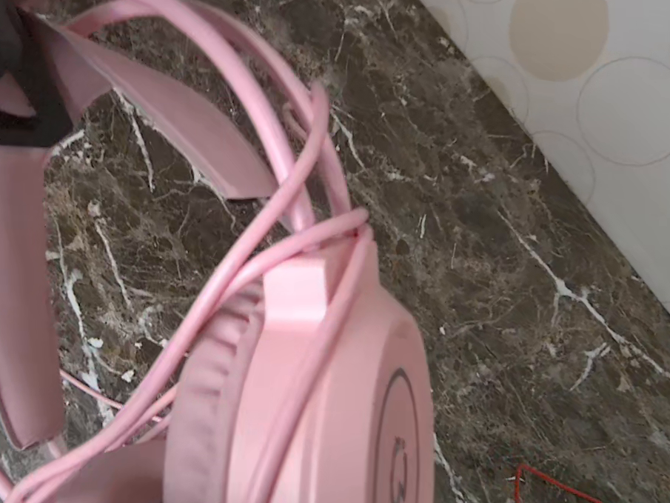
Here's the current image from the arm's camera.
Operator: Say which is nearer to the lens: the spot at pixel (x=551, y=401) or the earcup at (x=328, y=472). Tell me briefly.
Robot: The earcup at (x=328, y=472) is closer to the camera.
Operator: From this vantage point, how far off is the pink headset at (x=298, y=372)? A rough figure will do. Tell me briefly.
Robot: Somewhere near 11 centimetres.
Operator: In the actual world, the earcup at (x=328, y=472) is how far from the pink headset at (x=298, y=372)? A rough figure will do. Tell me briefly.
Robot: The distance is about 2 centimetres.
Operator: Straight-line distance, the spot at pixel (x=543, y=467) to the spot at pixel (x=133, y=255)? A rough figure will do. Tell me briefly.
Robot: Somewhere around 42 centimetres.
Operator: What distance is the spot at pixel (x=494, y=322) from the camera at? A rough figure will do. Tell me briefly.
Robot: Somewhere near 53 centimetres.
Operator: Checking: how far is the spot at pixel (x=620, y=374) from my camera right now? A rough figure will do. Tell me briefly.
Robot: Maybe 55 centimetres.
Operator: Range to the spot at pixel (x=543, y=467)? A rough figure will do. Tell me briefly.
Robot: Around 49 centimetres.
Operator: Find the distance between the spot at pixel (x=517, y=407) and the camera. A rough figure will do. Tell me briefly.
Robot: Roughly 50 centimetres.
